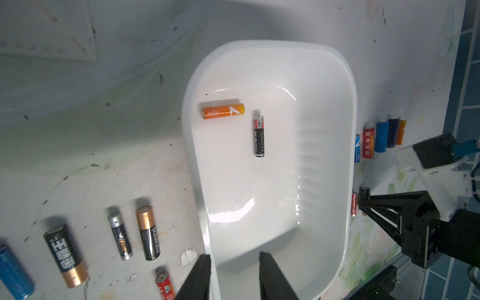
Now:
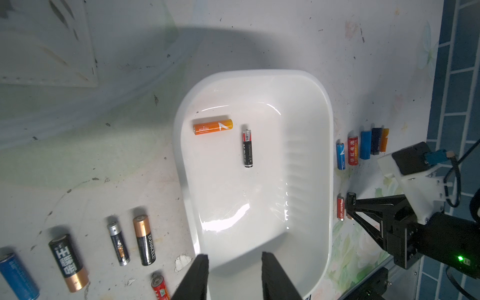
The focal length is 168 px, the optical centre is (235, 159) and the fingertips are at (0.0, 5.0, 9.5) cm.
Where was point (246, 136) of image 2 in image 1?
[258, 123]
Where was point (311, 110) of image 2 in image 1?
[331, 93]
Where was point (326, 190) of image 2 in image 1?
[345, 183]
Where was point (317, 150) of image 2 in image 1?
[336, 139]
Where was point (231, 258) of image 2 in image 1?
[239, 254]
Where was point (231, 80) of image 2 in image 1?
[246, 53]
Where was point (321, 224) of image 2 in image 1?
[336, 220]
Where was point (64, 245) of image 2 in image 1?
[61, 237]
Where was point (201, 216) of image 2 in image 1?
[209, 208]
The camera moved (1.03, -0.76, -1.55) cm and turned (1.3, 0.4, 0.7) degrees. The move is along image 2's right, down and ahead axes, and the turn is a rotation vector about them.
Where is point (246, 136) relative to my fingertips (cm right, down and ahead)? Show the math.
In image 1: (258, 123)
Lens distortion: small
Corrected for the turn = (258, 123) rotated by (-1.3, -0.4, -0.7) degrees = (256, 127)
Shift in x = 256 - 246 = 10 px
Pixels from centre = 256 - 235 = 21 px
Depth = (focal length * move right - pixels from centre * move ahead) / shift = (168 * 1.03 - 21 * (-1.55)) / 10 = (173.04 - (-32.55)) / 10 = 205.59 / 10 = 20.6 cm
Right of the camera ~ 1.3 cm
Down from the camera ~ -2.6 cm
Offset = (right, down, depth) - fingertips = (1.3, -2.6, 20.6) - (0.0, 5.0, 9.5) = (1.3, -7.6, 11.1) cm
Between the fingers? no
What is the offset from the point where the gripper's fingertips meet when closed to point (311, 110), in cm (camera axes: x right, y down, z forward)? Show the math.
In image 1: (331, 93)
Lens distortion: small
Corrected for the turn = (331, 93) rotated by (-1.3, -0.4, -0.7) degrees = (328, 96)
Shift in x = 328 - 311 = 17 px
Pixels from centre = 328 - 235 = 93 px
Depth = (focal length * move right - pixels from centre * move ahead) / shift = (168 * 1.03 - 93 * (-1.55)) / 17 = (173.04 - (-144.15)) / 17 = 317.19 / 17 = 18.7 cm
Right of the camera ~ 8.4 cm
Down from the camera ~ -5.1 cm
Offset = (right, down, depth) - fingertips = (8.4, -5.1, 18.7) - (0.0, 5.0, 9.5) = (8.4, -10.1, 9.2) cm
Between the fingers? no
